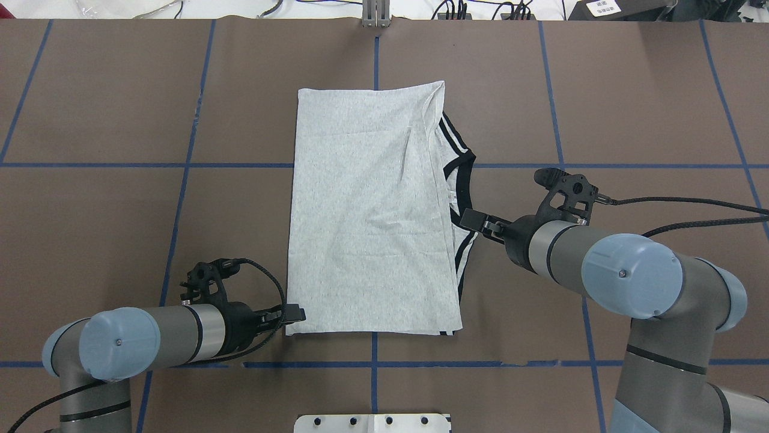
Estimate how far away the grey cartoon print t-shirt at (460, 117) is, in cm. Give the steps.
True size ≈ 18.2 cm
Endpoints: (443, 80), (476, 154)
Apparent size = √((476 − 443)² + (154 − 80)²) = 81 px
Focal length ≈ 420 px
Depth = focal length × true size ÷ apparent size = 420 × 18.2 ÷ 81 = 94.4 cm
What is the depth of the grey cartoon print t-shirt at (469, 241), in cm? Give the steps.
True size ≈ 36.5 cm
Endpoints: (462, 328), (476, 154)
Apparent size = √((476 − 462)² + (328 − 154)²) = 175 px
Depth = focal length × true size ÷ apparent size = 420 × 36.5 ÷ 175 = 87.6 cm
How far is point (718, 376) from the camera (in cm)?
76.1
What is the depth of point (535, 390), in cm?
74.4
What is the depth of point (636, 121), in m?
0.941
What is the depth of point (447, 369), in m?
0.759
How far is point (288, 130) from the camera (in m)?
0.931
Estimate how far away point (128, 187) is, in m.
0.873
